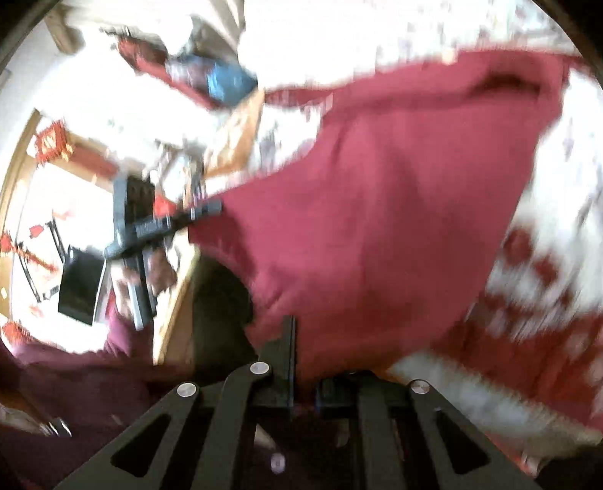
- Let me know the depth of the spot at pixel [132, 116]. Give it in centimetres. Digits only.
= 127.0
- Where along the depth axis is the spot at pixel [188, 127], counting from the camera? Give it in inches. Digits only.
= 55.1
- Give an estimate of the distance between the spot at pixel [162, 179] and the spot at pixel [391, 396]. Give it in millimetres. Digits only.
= 1780
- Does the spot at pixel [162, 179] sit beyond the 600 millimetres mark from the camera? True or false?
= true
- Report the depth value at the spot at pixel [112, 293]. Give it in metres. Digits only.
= 1.480
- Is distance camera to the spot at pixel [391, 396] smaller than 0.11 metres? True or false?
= true
